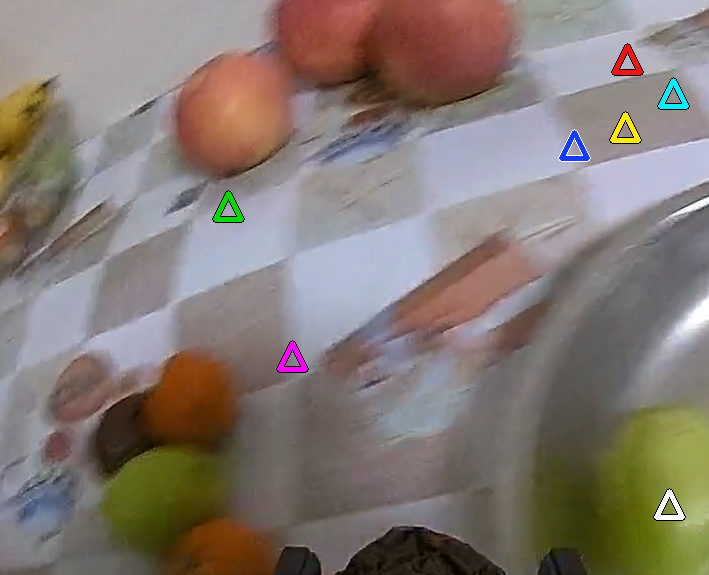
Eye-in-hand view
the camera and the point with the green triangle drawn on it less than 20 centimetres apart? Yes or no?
No
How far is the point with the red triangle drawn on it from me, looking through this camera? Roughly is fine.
30 centimetres
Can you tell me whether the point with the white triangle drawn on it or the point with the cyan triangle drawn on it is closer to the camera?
The point with the white triangle drawn on it
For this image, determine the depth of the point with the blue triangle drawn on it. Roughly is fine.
26 centimetres
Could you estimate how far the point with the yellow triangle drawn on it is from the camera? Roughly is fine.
26 centimetres
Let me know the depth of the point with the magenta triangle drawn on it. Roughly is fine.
26 centimetres
